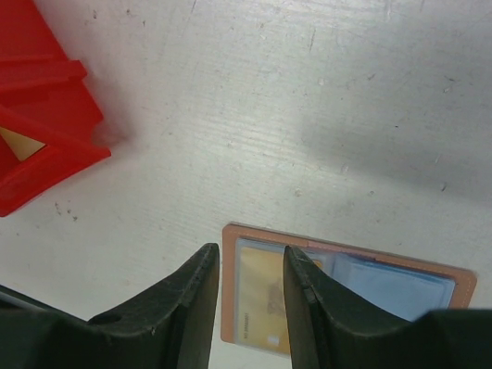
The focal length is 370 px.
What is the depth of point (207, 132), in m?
0.227
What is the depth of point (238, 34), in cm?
19.7
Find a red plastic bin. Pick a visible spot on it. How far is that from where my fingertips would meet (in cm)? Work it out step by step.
Where the fingertips would meet: at (250, 252), depth ≈ 14.9 cm
Red plastic bin: at (31, 115), depth ≈ 19.1 cm
Forward = object depth − fingertip depth = 19.1 − 14.9 = 4.2 cm
Right of the fingertips ≈ -11.6 cm
Down from the fingertips ≈ -6.7 cm
Total distance = √(forward² + right² + down²) = √(4.2² + (-11.6)² + (-6.7)²) = 14.0 cm
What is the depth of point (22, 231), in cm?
32.0
